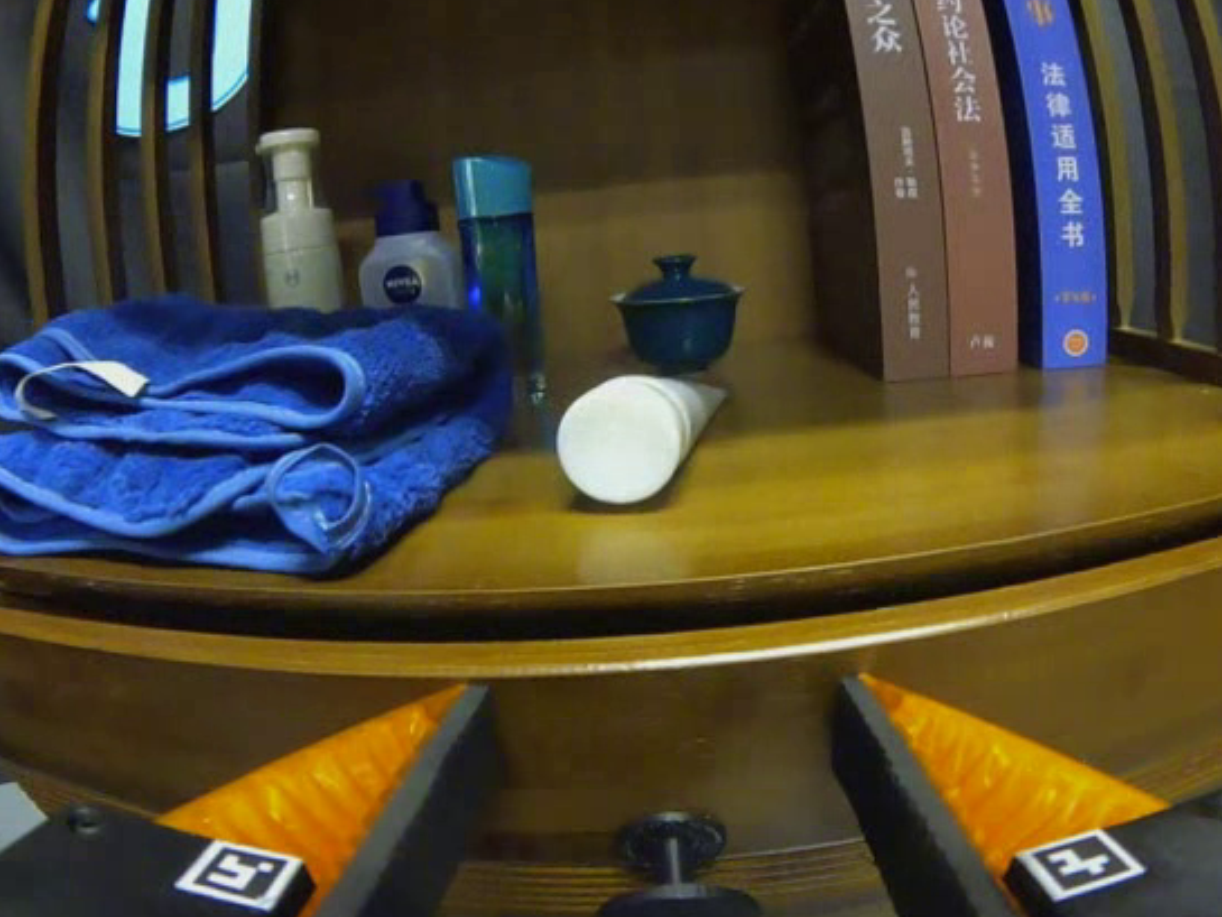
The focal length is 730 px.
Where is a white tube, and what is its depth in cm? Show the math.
Location: (633, 433)
Edges: (577, 397), (684, 464)
Span in the image = sqrt((684 - 577)^2 + (464 - 397)^2) = 126 px
Actual span: about 3.6 cm
Depth = focal length * actual span / span in the image = 730 * 3.6 / 126 = 20.9 cm
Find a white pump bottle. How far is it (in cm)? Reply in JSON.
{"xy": [299, 223], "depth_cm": 35.2}
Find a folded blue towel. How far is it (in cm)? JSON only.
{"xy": [227, 433], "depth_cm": 17.8}
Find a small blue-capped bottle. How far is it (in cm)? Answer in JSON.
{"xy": [409, 254], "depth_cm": 37.5}
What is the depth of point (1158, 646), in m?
0.132
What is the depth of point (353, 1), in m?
0.426
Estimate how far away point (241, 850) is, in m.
0.063
